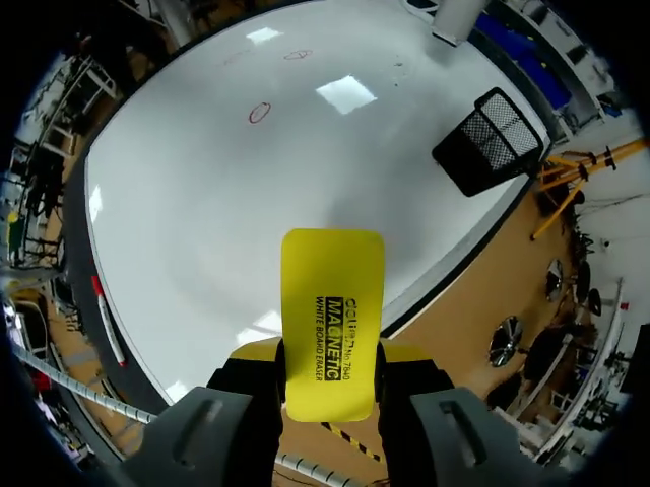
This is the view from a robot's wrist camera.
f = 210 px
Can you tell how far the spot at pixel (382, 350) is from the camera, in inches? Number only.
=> 3.4
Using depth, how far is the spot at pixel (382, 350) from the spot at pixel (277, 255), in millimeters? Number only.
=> 139
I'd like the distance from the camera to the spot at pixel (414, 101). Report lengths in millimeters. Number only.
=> 215
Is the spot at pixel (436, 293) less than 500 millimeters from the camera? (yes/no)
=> Yes.
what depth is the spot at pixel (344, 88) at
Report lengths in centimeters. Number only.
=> 21.2
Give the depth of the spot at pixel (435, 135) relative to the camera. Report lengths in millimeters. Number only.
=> 213
